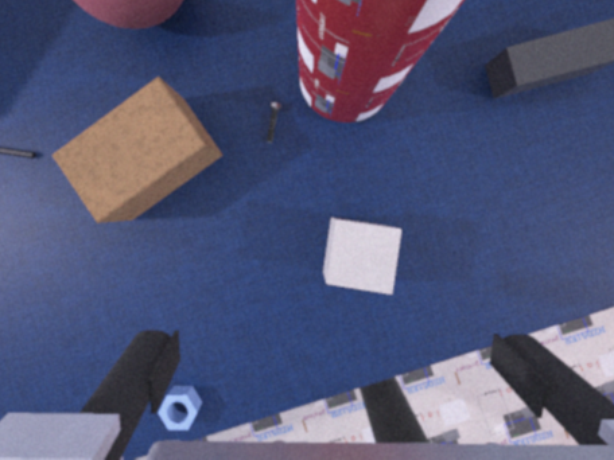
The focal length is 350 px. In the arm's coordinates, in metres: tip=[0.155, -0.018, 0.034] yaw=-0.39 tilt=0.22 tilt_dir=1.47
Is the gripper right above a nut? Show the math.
Nut: pixel (174, 414)
Going straight down, the gripper lands at: (322, 282)
Offset right in the picture: about -0.083 m
Offset up in the picture: about -0.076 m
Picture right, in the arm's axes = (cos(yaw), sin(yaw)) = (cos(-0.39), sin(-0.39)) = (0.925, -0.380)
Picture up, in the arm's axes = (-sin(yaw), cos(yaw)) = (0.380, 0.925)
Move = offset right * picture right + offset up * picture up = -0.083 * (0.925, -0.380) + (-0.076) * (0.380, 0.925) = (-0.106, -0.039) m
New position = tip + move = (0.155, -0.018) + (-0.106, -0.039) = (0.049, -0.057) m
Distance to move = sqrt((-0.106)^2 + (-0.039)^2) = 0.113 m
Lined up (within 0.02 m)? 0.113 >= 0.02, so no
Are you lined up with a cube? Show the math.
Cube: pixel (361, 256)
Going straight down, the gripper lands at: (322, 282)
Offset right in the picture: about 0.018 m
Offset up in the picture: about 0.020 m
Picture right, in the arm's axes = (cos(yaw), sin(yaw)) = (cos(-0.39), sin(-0.39)) = (0.925, -0.380)
Picture up, in the arm's axes = (-sin(yaw), cos(yaw)) = (0.380, 0.925)
Move = offset right * picture right + offset up * picture up = 0.018 * (0.925, -0.380) + 0.020 * (0.380, 0.925) = (0.024, 0.012) m
New position = tip + move = (0.155, -0.018) + (0.024, 0.012) = (0.179, -0.006) m
Distance to move = sqrt(0.024^2 + 0.012^2) = 0.027 m
Lined up (within 0.02 m)? 0.027 >= 0.02, so no
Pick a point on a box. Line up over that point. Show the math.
Box: pixel (136, 154)
Going straight down, the gripper lands at: (322, 282)
Offset right in the picture: about -0.092 m
Offset up in the picture: about 0.069 m
Picture right, in the arm's axes = (cos(yaw), sin(yaw)) = (cos(-0.39), sin(-0.39)) = (0.925, -0.380)
Picture up, in the arm's axes = (-sin(yaw), cos(yaw)) = (0.380, 0.925)
Move = offset right * picture right + offset up * picture up = -0.092 * (0.925, -0.380) + 0.069 * (0.380, 0.925) = (-0.059, 0.099) m
New position = tip + move = (0.155, -0.018) + (-0.059, 0.099) = (0.096, 0.081) m
Distance to move = sqrt((-0.059)^2 + 0.099^2) = 0.115 m
Lined up already (within 0.02 m)? 0.115 >= 0.02, so no
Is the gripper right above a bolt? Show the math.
Bolt: pixel (272, 120)
Going straight down, the gripper lands at: (322, 282)
Offset right in the picture: about -0.028 m
Offset up in the picture: about 0.092 m
Picture right, in the arm's axes = (cos(yaw), sin(yaw)) = (cos(-0.39), sin(-0.39)) = (0.925, -0.380)
Picture up, in the arm's axes = (-sin(yaw), cos(yaw)) = (0.380, 0.925)
Move = offset right * picture right + offset up * picture up = -0.028 * (0.925, -0.380) + 0.092 * (0.380, 0.925) = (0.009, 0.096) m
New position = tip + move = (0.155, -0.018) + (0.009, 0.096) = (0.164, 0.078) m
Distance to move = sqrt(0.009^2 + 0.096^2) = 0.096 m
Lined up (within 0.02 m)? 0.096 >= 0.02, so no
